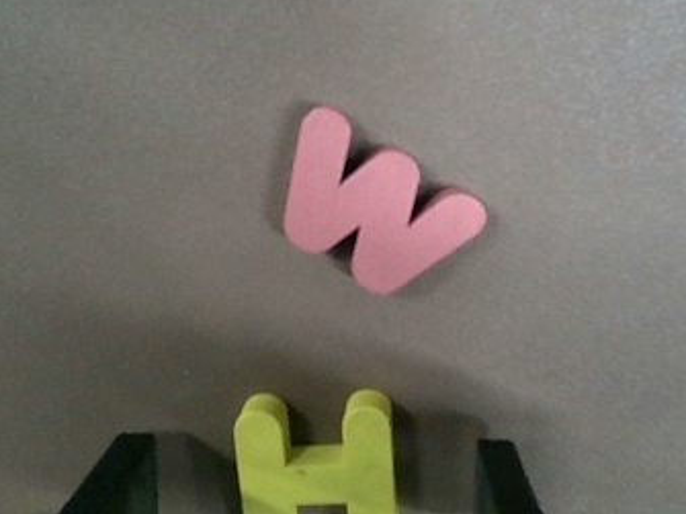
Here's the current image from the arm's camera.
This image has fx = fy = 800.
### Distance of the point at (x=250, y=197) from the lens? Report lengths in millimeters. Digits only.
144

### i need the depth for the point at (x=117, y=216)
Report lengths in millimeters. Digits only.
146

### i need the depth for the point at (x=277, y=480)
Report lengths in millimeters. Digits only.
150

